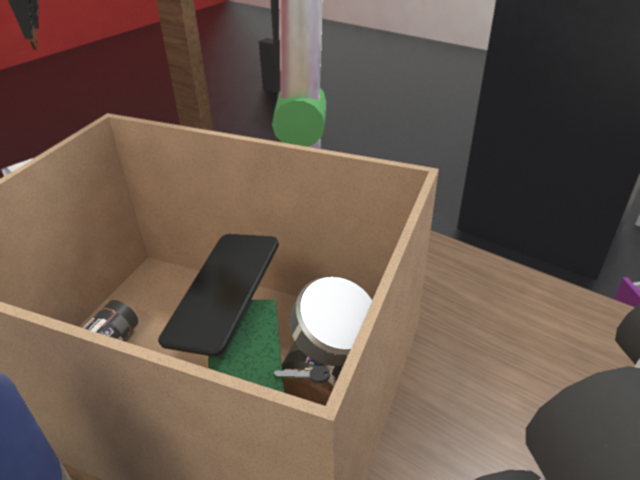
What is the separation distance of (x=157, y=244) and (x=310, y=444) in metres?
0.484

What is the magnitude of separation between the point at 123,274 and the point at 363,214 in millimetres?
353

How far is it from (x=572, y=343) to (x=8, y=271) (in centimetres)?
62.9

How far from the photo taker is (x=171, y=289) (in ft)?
2.333

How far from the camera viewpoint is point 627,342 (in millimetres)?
439

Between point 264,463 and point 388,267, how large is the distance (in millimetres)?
165

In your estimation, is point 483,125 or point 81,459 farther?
point 483,125

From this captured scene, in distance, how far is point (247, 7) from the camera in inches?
180.42

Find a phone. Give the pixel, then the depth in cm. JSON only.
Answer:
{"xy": [219, 295], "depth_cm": 51.1}

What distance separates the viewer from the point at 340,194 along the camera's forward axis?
0.574m

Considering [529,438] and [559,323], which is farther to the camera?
[559,323]

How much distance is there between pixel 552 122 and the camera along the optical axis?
158.6cm

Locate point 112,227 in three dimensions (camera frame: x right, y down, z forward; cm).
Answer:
(-26.6, -1.6, 68.1)

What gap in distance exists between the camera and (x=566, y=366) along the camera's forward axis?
60.1cm

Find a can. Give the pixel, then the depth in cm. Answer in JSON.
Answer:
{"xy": [328, 318], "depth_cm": 50.5}

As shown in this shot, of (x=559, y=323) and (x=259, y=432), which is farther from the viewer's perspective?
(x=559, y=323)

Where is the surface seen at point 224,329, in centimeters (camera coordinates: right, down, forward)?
(-8.6, 8.1, 47.8)

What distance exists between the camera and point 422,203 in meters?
0.474

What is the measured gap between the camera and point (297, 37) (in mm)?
621
